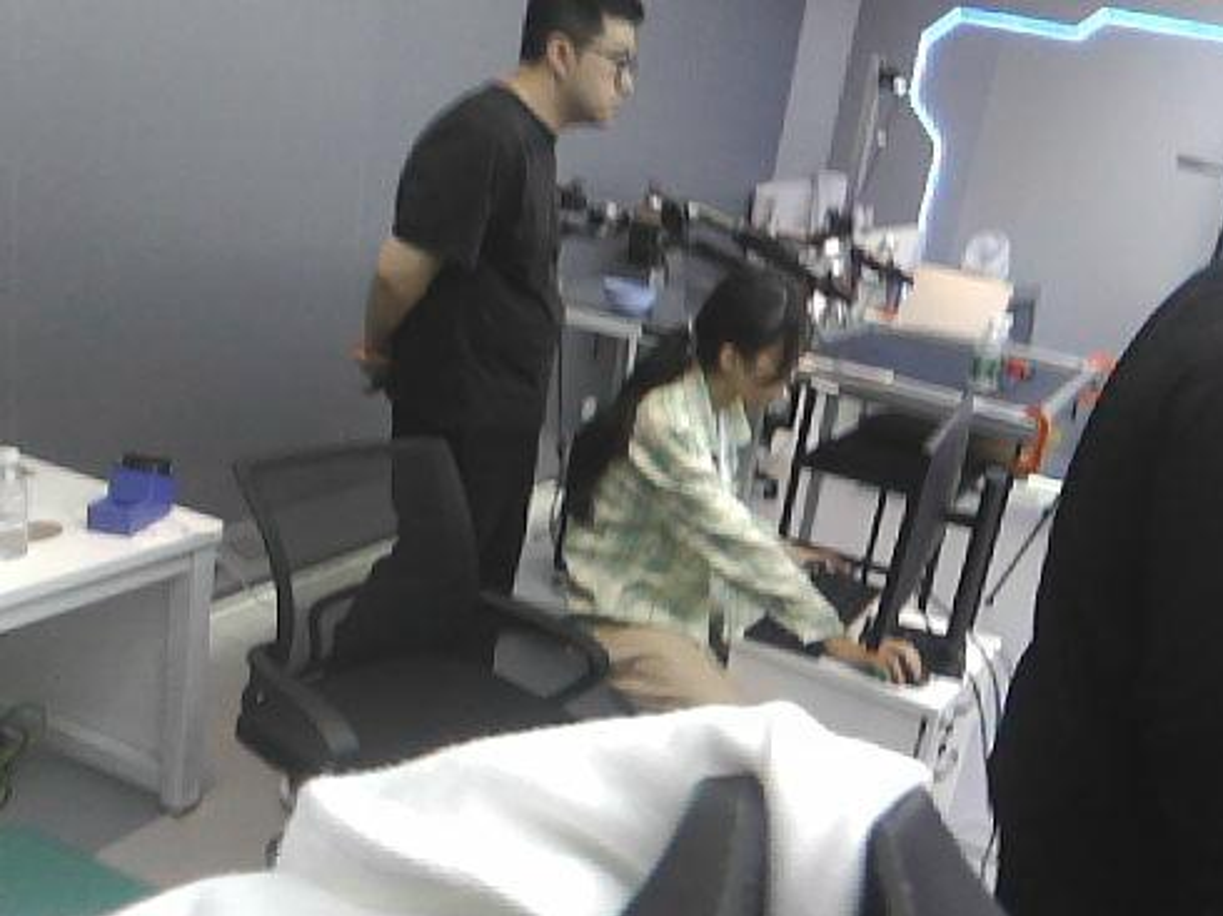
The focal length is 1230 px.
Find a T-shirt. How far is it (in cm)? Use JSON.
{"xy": [480, 205], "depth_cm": 195.7}
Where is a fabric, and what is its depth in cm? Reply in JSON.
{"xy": [675, 542], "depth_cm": 223.3}
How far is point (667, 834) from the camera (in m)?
0.11
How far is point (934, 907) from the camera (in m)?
0.09
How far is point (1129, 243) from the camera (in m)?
4.75
